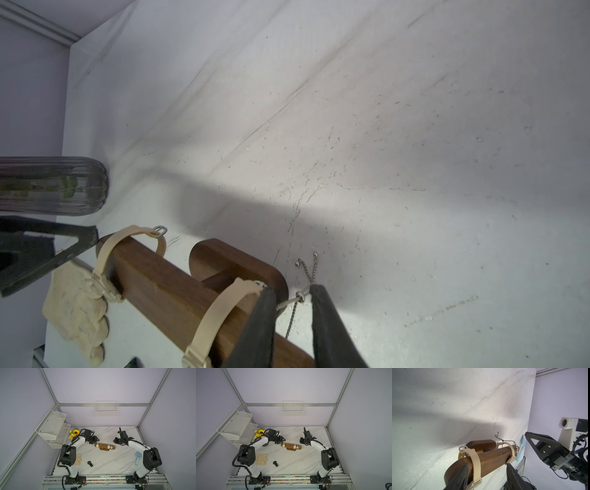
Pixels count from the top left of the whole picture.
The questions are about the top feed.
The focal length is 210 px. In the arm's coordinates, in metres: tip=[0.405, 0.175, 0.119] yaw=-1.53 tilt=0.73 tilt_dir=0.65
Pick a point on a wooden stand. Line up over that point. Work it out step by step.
Wooden stand: pixel (166, 287)
Spot straight below the gripper: (344, 252)
Gap right in the image ≈ -0.119 m
Gap up in the image ≈ -0.021 m
Image right, in the arm's axes = (cos(yaw), sin(yaw)) = (cos(-1.53), sin(-1.53)) = (0.041, -0.999)
Image up, in the arm's axes = (-sin(yaw), cos(yaw)) = (0.999, 0.041)
Move = gap right × image right + gap up × image up = -0.119 × (0.041, -0.999) + (-0.021) × (0.999, 0.041) = (-0.026, 0.118) m
Goal = tip + move = (0.405, 0.175) + (-0.026, 0.118) = (0.379, 0.293) m
Length of the move = √((-0.026)² + 0.118²) = 0.121 m
Lined up already (within 0.02 m)? 0.121 ≥ 0.02, so no
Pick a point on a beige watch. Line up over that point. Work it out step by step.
Beige watch: pixel (217, 319)
Spot straight below the gripper: (344, 252)
Gap right in the image ≈ -0.063 m
Gap up in the image ≈ -0.030 m
Image right, in the arm's axes = (cos(yaw), sin(yaw)) = (cos(-1.53), sin(-1.53)) = (0.041, -0.999)
Image up, in the arm's axes = (-sin(yaw), cos(yaw)) = (0.999, 0.041)
Move = gap right × image right + gap up × image up = -0.063 × (0.041, -0.999) + (-0.030) × (0.999, 0.041) = (-0.033, 0.062) m
Goal = tip + move = (0.405, 0.175) + (-0.033, 0.062) = (0.372, 0.237) m
Length of the move = √((-0.033)² + 0.062²) = 0.070 m
Lined up already (within 0.02 m)? 0.070 ≥ 0.02, so no
